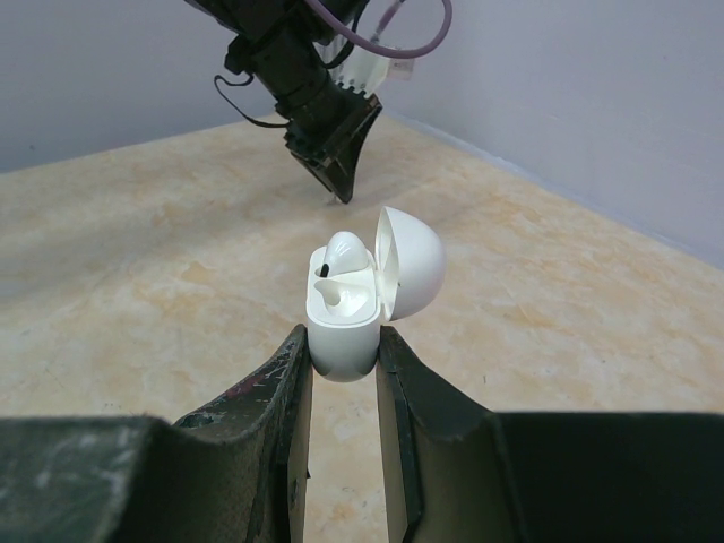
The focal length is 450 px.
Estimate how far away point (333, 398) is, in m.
0.326
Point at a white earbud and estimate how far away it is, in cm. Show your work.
Pixel: (345, 255)
Opposite edges: (325, 254), (367, 254)
Apparent span = 367 − 325 = 42 px
Actual span ≈ 1.3 cm
Distance = focal length × actual span / apparent span = 450 × 1.3 / 42 = 13.9 cm
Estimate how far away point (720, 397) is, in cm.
35.1
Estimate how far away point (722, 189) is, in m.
0.477
